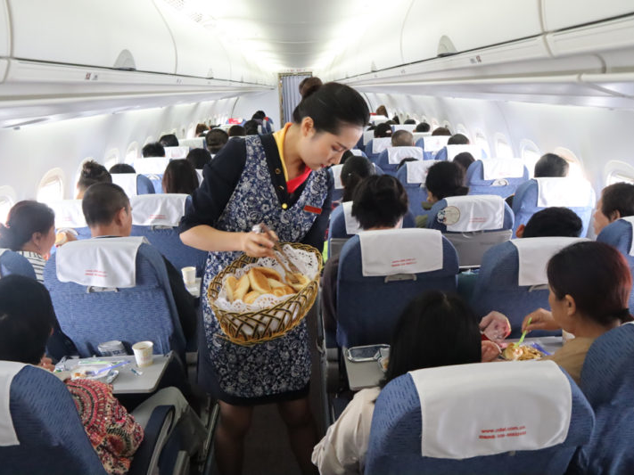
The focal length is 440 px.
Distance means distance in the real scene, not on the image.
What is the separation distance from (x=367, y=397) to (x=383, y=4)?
566 cm

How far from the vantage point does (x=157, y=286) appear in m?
2.06

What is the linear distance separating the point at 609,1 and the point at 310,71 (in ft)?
66.8

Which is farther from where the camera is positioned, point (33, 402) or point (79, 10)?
point (79, 10)

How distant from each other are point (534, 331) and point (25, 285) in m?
2.32

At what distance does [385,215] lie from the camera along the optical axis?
2.60 metres

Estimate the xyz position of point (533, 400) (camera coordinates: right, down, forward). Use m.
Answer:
(0.49, 0.37, 1.01)

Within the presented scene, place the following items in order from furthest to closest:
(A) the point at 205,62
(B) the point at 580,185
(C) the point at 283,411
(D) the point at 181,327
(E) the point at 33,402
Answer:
(A) the point at 205,62, (B) the point at 580,185, (D) the point at 181,327, (C) the point at 283,411, (E) the point at 33,402

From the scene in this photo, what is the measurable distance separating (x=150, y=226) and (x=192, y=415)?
2.11 metres

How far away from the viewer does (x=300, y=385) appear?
1915mm

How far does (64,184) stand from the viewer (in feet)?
18.3

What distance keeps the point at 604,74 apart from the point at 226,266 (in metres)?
1.86

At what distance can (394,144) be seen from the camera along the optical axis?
307 inches

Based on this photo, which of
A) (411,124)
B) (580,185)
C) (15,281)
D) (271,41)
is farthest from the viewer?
(411,124)

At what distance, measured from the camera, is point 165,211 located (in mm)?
3681

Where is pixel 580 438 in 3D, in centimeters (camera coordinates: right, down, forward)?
(63, 48, 107)

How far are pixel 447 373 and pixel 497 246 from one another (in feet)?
4.02

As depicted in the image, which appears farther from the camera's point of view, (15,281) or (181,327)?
(181,327)

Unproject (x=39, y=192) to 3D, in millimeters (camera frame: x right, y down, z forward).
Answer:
(-3175, -521, 5039)

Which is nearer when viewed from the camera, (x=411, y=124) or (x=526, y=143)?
(x=526, y=143)

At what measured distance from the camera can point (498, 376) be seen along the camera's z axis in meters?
1.01

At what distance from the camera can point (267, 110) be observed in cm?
2176

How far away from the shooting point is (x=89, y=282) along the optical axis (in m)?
2.04
